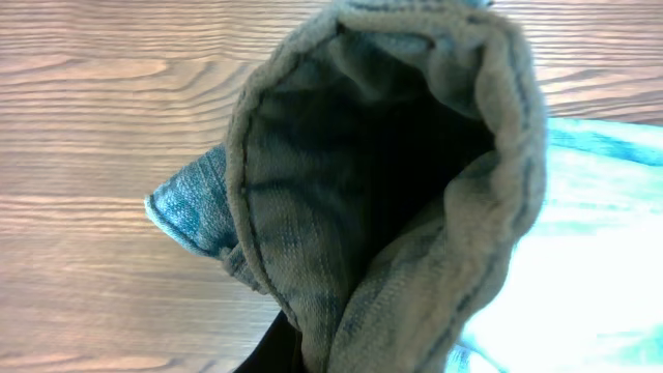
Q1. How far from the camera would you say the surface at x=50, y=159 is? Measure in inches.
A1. Somewhere near 12 inches.

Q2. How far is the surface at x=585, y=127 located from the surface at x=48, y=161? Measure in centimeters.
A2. Just about 48 centimeters.

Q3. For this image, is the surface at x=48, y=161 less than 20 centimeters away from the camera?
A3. No.

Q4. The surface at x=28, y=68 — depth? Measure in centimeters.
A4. Depth: 29 centimeters.

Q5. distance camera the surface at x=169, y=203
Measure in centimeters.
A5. Roughly 9 centimeters from the viewpoint.

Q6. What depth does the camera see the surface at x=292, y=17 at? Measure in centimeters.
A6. 28 centimeters.

